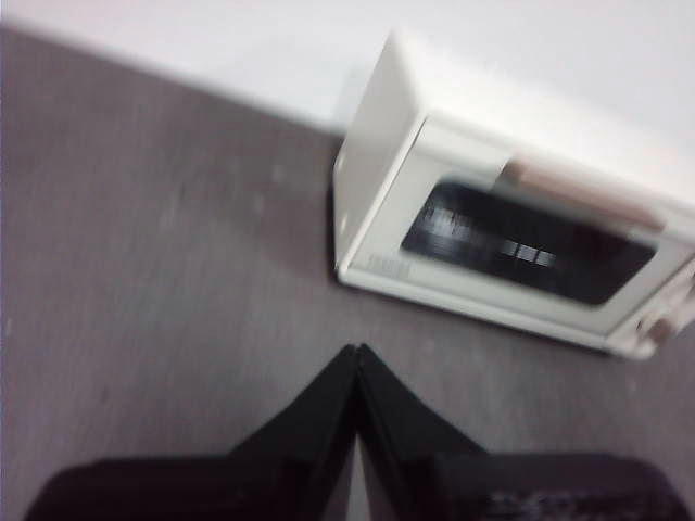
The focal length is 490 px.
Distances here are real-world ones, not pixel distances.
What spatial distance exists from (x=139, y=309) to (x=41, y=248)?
0.296 feet

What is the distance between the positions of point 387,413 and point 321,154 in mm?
599

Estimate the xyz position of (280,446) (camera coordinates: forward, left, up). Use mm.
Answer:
(81, 12, -30)

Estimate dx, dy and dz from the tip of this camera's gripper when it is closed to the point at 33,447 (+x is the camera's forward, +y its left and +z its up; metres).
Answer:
(0.151, 0.180, -0.074)

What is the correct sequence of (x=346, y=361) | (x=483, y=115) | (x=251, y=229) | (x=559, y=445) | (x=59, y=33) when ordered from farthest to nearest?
(x=59, y=33)
(x=251, y=229)
(x=559, y=445)
(x=483, y=115)
(x=346, y=361)

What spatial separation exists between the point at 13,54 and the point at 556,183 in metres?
0.59

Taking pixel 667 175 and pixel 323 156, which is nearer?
pixel 667 175

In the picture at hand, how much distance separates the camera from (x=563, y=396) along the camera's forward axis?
487 millimetres

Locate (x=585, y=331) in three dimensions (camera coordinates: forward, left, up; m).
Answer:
(0.512, -0.238, -0.073)

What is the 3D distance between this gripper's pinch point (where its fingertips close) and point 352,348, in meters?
0.01

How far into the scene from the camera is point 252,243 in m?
0.47

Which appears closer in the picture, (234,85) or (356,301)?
(356,301)

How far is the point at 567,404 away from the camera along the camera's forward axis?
1.578ft

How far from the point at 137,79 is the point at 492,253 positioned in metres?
0.49

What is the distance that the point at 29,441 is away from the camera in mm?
276

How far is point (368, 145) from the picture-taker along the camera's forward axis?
46.3 centimetres

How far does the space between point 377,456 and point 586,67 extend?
2.436ft

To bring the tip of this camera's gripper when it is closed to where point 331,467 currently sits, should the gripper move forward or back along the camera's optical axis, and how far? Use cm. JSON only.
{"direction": "back", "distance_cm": 3.4}

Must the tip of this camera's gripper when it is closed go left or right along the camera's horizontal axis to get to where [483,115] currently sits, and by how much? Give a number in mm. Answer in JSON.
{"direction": "right", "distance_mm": 97}

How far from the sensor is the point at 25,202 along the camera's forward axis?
402mm

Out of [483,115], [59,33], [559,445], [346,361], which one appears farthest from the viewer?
[59,33]

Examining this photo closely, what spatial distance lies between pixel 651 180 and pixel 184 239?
402 mm

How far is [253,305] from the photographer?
41.6 cm

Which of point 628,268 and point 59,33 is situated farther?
point 59,33

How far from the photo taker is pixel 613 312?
49.3cm

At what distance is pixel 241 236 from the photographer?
47.5 centimetres

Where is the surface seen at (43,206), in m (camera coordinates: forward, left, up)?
(0.405, 0.255, 0.045)
